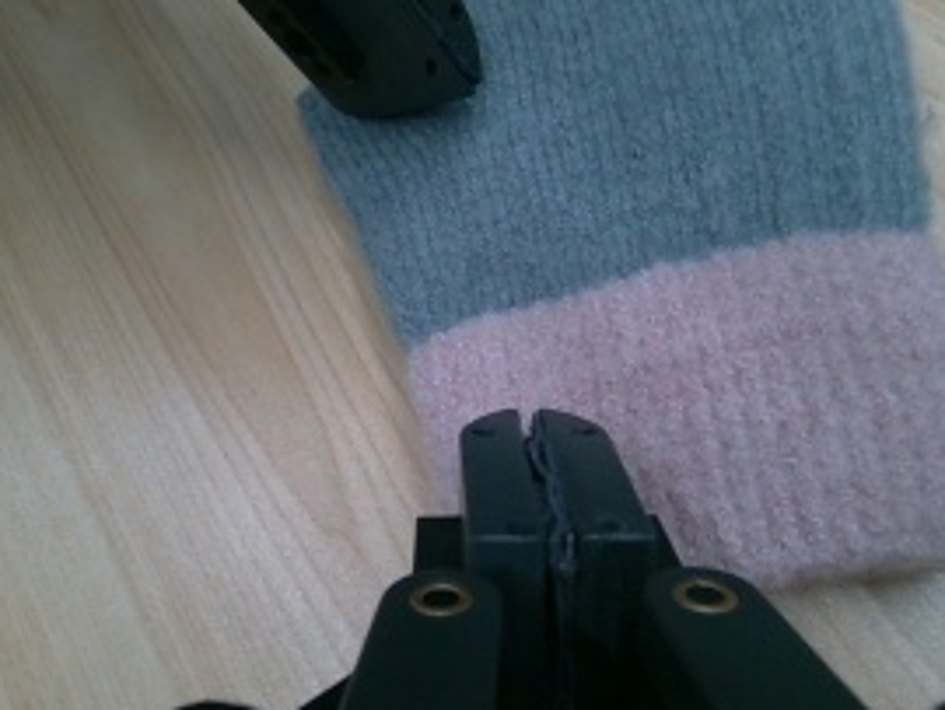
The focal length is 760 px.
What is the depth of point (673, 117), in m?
0.129
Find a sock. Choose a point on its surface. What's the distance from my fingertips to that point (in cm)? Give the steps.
Where the fingertips would meet: pixel (523, 477), depth ≈ 11.2 cm
Sock: pixel (659, 267), depth ≈ 12.6 cm
Forward = object depth - fingertip depth = 12.6 - 11.2 = 1.4 cm
Right of the fingertips ≈ 2.4 cm
Down from the fingertips ≈ -3.4 cm
Distance = sqrt(forward^2 + right^2 + down^2) = sqrt(1.4^2 + 2.4^2 + (-3.4)^2) = 4.4 cm
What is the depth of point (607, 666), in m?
0.077
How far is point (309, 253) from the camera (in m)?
0.143
